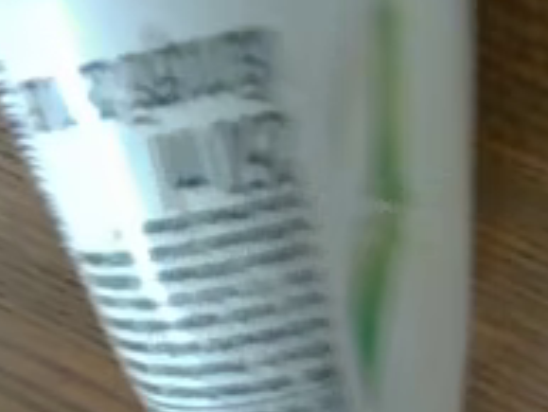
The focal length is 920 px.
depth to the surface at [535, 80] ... 11.0 cm
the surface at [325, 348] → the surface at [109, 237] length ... 2.3 cm
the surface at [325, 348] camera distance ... 8.7 cm
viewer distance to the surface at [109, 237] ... 8.5 cm
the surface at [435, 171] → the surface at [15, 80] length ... 4.4 cm
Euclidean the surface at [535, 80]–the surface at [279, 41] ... 4.1 cm
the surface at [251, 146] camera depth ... 8.2 cm
